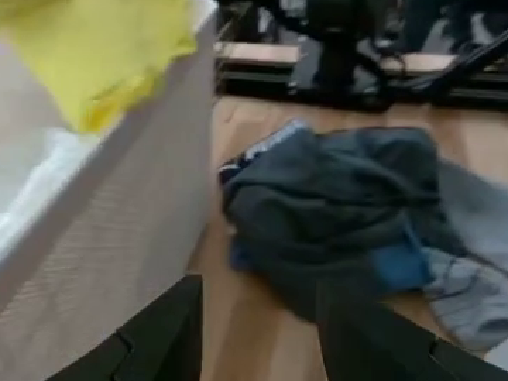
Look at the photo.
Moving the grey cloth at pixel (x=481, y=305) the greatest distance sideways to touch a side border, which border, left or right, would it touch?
Left.
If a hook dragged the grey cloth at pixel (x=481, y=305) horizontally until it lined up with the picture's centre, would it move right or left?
Left.
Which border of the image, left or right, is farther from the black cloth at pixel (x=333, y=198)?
Left.
